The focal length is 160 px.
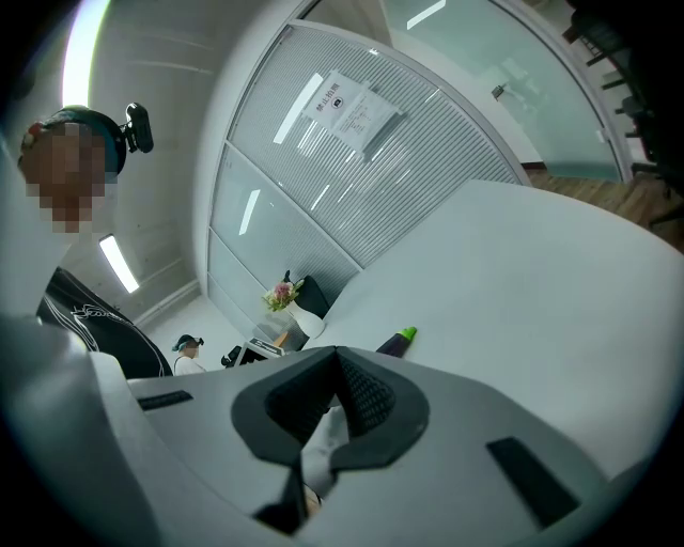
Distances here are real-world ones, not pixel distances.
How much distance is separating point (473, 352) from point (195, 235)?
317.6cm

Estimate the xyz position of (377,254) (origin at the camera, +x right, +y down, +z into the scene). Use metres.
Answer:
(0.249, -0.103, 1.070)

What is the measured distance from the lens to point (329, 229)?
1120 millimetres

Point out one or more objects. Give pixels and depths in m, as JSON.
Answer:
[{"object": "eggplant", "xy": [393, 341], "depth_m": 0.251}]

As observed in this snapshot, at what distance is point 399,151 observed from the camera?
0.722m

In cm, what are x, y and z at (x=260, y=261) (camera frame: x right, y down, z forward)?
(-85.9, -9.4, 161.8)

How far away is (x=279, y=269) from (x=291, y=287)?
2.934 ft

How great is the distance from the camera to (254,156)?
3.449 ft

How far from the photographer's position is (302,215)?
1.141m

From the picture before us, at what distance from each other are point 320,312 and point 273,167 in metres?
1.176

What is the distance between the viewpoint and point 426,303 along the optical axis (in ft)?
1.019

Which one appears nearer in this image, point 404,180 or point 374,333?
point 374,333

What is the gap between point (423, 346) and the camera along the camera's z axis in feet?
0.769

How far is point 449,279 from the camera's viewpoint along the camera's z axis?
303mm

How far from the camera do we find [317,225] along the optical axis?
113.5cm

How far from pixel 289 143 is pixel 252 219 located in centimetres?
77.1

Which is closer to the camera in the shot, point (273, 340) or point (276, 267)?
point (276, 267)

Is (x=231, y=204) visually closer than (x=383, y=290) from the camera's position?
No
